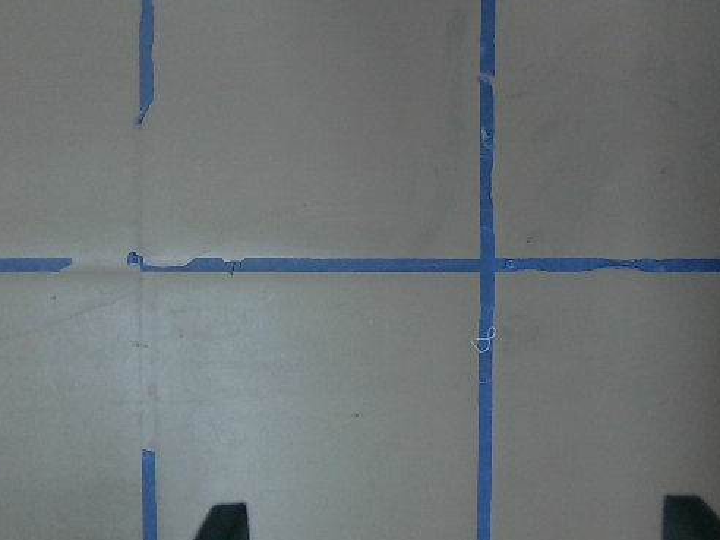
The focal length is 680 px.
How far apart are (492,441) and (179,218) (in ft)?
0.909

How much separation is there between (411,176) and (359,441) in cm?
19.5

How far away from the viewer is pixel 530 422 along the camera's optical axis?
0.485 metres

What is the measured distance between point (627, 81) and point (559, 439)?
0.851 feet

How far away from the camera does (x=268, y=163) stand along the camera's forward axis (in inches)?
19.34

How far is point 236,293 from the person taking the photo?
0.498 meters

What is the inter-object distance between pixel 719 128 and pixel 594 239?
116 millimetres

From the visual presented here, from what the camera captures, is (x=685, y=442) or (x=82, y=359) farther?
(x=82, y=359)

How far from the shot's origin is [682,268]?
471 millimetres

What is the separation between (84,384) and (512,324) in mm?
315

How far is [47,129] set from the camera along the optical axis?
1.650 feet

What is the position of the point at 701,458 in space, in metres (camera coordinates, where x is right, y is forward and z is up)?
(0.246, 0.476, -0.136)

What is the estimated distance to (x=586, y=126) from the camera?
47.1cm

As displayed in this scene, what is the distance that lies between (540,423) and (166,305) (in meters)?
0.284

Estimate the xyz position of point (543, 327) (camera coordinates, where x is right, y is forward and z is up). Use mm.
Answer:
(132, 481, -41)

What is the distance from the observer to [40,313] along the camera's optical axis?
511mm

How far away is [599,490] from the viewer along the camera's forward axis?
1.587ft

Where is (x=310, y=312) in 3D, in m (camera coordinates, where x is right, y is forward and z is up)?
(-0.035, 0.494, -0.031)

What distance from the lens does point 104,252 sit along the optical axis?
504 millimetres
